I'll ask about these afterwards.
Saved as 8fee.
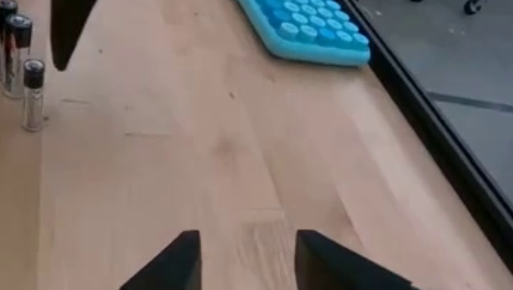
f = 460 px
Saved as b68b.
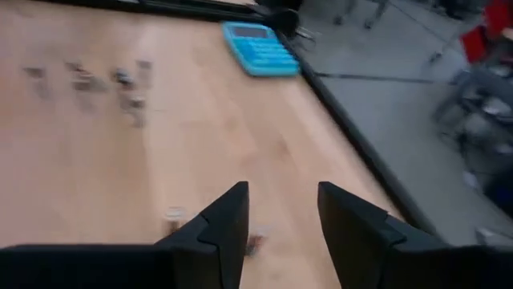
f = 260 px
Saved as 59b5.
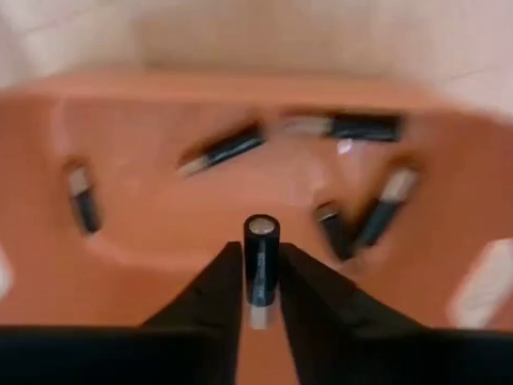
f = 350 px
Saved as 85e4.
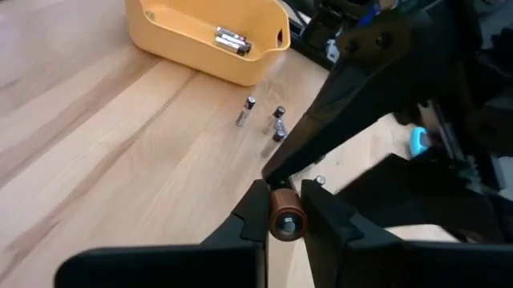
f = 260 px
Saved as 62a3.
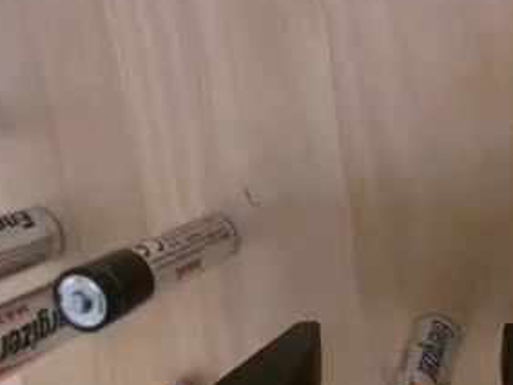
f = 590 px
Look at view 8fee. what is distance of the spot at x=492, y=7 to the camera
Maybe 405.1 cm.
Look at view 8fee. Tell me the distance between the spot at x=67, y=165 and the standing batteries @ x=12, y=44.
Roughly 7.2 cm in a straight line.
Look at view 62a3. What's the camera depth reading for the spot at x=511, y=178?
Approximately 10.2 cm.
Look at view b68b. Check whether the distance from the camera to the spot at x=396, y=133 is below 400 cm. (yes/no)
Yes.
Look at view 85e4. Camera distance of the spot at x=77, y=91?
About 25.5 cm.
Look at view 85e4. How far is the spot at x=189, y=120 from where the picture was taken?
It's about 29.3 cm away.
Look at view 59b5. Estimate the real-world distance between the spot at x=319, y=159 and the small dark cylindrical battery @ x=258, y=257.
Around 9.2 cm.
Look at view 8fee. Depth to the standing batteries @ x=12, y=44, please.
I'd say 23.5 cm.
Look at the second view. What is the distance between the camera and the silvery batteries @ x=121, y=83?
I'd estimate 30.6 cm.
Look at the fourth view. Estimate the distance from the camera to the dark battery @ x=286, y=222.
8.7 cm.
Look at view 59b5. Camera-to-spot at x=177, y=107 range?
Approximately 15.8 cm.
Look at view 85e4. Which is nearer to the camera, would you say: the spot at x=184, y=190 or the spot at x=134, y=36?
I'd say the spot at x=184, y=190.
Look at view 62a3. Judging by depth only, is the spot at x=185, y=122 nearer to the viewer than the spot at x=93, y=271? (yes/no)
No.
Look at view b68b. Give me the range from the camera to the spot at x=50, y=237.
21.9 cm.
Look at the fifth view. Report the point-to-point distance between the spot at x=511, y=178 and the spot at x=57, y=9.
About 9.9 cm.
